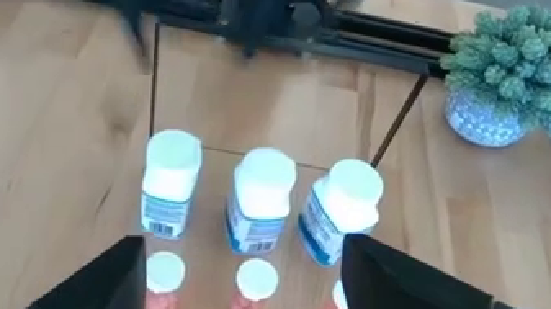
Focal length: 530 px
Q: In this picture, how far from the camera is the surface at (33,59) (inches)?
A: 22.8
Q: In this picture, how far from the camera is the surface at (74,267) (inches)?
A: 17.0
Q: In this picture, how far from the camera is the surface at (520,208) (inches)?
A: 23.0
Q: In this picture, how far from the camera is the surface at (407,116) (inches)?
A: 25.3
